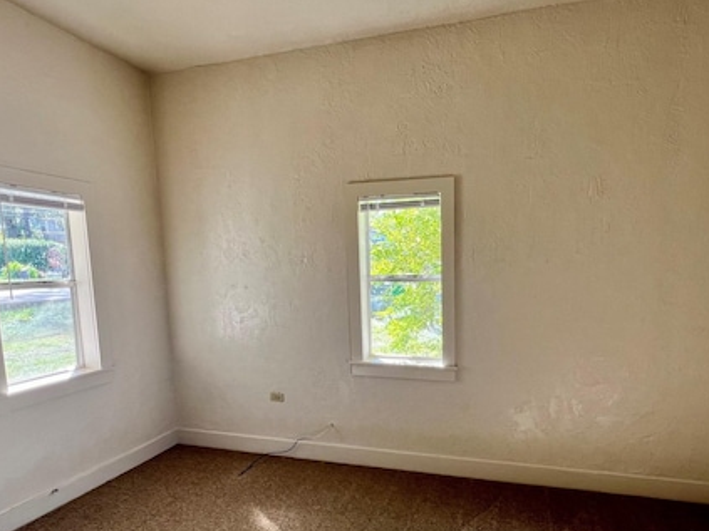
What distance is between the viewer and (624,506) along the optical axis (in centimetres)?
229

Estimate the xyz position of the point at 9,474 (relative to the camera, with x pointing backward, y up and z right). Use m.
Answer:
(-2.41, -1.19, -1.93)

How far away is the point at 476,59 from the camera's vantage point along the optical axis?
8.94 ft

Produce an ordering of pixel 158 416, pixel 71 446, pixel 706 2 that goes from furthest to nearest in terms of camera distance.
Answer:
pixel 158 416 → pixel 71 446 → pixel 706 2

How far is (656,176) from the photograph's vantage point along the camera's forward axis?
2.37 meters

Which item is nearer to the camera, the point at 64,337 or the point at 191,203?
the point at 64,337

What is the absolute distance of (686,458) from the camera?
2310mm

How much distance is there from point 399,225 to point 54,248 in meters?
2.21

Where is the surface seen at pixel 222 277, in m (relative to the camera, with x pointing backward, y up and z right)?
(-3.39, -0.11, -1.01)

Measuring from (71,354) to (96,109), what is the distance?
5.44 feet

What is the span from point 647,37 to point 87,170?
3504 millimetres

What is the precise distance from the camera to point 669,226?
2.35 m

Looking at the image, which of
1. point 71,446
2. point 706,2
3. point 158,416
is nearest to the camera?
point 706,2

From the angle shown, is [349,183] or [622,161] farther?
[349,183]

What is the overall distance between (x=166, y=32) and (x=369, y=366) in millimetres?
2519

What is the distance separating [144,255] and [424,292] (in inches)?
85.1

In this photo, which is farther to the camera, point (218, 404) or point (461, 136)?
point (218, 404)

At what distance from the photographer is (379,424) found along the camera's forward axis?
297 centimetres

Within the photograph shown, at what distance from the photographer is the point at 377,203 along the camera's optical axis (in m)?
2.97

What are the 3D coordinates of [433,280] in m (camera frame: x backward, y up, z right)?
(-2.83, -0.12, 0.54)

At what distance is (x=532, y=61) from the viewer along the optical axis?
2.61 meters

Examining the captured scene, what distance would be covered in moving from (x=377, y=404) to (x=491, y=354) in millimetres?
888

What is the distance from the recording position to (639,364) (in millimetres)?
2399
